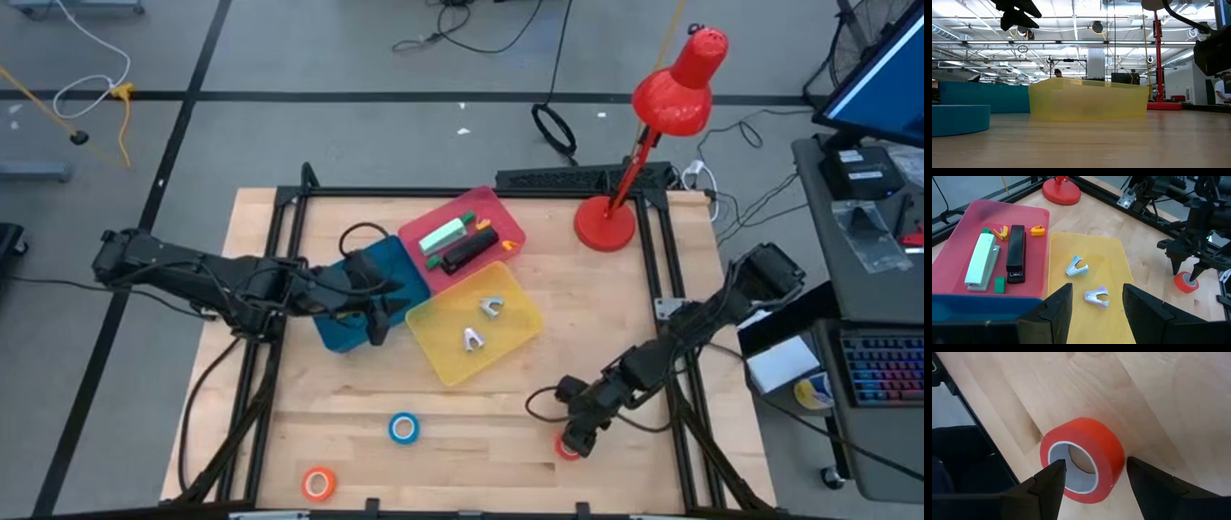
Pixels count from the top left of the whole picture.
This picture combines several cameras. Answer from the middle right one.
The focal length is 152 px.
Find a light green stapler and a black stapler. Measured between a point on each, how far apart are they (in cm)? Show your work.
Light green stapler: pixel (981, 262), depth ≈ 29.5 cm
Black stapler: pixel (1016, 252), depth ≈ 31.7 cm
Gap across the image ≈ 6.4 cm
Depth gap = 31.7 − 29.5 = 2.2 cm
Total distance = √(gap across the image² + depth gap²) = √(6.4² + 2.2²) = 6.8 cm
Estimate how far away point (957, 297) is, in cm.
23.4
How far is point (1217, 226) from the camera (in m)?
0.327
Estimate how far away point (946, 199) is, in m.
1.615
